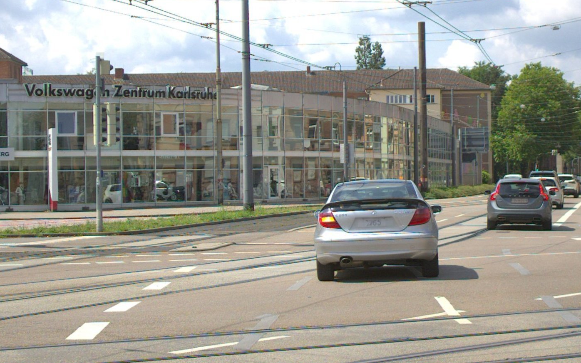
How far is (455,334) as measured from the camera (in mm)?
13034

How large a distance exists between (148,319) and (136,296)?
136 inches

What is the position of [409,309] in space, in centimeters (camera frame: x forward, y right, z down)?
(1531, 128, 137)

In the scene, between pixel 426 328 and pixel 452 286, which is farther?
pixel 452 286

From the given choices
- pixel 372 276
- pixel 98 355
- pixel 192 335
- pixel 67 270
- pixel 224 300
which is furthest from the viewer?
pixel 67 270

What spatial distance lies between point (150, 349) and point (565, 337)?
369cm

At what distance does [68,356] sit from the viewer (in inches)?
462

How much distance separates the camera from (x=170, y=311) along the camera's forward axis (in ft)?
50.1

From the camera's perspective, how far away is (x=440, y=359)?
1131 centimetres

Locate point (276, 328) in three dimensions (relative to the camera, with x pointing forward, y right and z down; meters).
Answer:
(13.68, -0.13, 1.41)

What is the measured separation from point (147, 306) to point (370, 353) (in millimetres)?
5062

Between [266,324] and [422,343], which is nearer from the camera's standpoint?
[422,343]

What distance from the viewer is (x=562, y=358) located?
11.3 m

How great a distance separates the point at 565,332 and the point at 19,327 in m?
5.26

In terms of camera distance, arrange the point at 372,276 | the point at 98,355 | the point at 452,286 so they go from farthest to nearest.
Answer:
1. the point at 372,276
2. the point at 452,286
3. the point at 98,355

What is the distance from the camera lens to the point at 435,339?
1263 cm

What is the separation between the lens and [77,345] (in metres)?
12.5

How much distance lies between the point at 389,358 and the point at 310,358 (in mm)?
634

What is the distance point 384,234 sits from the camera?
61.1 ft

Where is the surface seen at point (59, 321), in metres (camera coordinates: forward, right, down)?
(14.51, -2.35, 1.42)

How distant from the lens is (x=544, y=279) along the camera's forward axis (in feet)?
62.1

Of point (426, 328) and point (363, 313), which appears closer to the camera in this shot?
point (426, 328)

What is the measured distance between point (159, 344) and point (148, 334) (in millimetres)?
873
